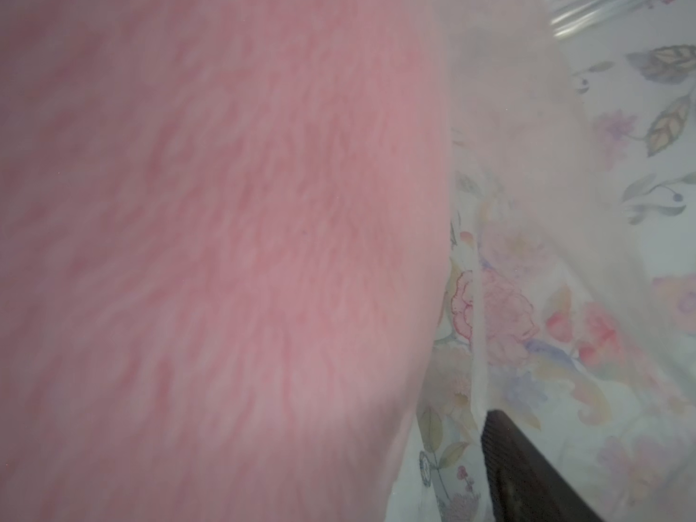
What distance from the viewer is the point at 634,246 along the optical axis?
1.450 ft

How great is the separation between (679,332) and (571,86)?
0.403 metres

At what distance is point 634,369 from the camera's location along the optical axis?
0.427 m

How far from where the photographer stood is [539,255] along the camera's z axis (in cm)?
49.7

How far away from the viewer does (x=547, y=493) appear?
61 mm

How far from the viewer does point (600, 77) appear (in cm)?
48.9

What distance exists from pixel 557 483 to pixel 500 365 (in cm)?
50.0

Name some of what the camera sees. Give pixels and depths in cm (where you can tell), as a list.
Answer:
- metal rail (620, 0): 47.5 cm
- vacuum bag (545, 182)
- fuzzy pink blanket (180, 269)

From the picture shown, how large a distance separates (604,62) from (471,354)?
521 mm

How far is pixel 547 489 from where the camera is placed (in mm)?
62

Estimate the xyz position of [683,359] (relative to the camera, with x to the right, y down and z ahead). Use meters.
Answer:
(0.480, 0.133, 0.404)

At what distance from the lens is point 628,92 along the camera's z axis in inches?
18.50

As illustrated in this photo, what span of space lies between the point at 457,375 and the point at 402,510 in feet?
0.777

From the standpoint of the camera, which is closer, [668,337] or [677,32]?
[668,337]

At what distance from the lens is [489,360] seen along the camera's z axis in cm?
51.0

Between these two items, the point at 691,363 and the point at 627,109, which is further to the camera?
the point at 627,109

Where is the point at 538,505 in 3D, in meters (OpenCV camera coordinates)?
(0.039, 0.047, 0.062)

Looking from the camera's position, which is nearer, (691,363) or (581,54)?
(691,363)
